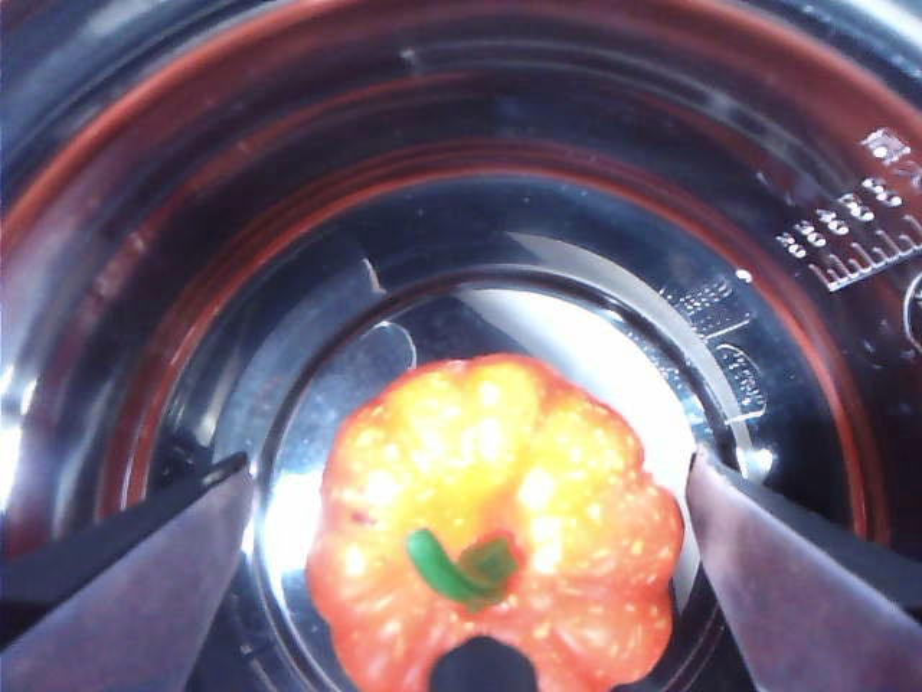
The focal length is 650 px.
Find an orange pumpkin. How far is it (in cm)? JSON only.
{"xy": [504, 505], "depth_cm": 11.2}
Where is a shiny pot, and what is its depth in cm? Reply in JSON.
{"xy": [807, 189], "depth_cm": 13.5}
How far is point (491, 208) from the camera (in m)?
0.170
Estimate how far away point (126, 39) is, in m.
0.095
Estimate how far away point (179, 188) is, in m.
0.126
